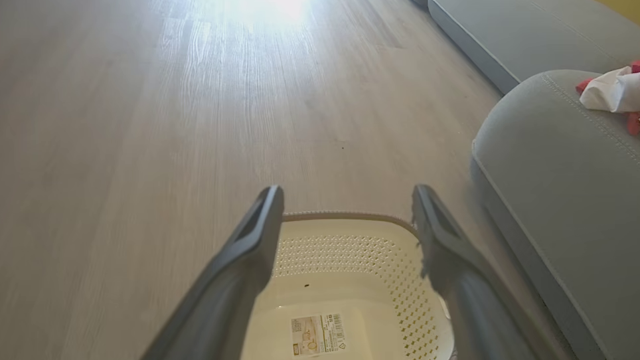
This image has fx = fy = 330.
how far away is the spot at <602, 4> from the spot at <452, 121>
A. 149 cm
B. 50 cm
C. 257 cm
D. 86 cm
D.

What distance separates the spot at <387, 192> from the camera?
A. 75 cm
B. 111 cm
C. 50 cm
A.

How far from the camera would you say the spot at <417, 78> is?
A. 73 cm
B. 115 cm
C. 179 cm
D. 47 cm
B.

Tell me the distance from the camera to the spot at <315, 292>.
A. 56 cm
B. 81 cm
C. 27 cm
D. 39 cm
A.

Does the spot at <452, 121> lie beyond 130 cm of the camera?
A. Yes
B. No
B.

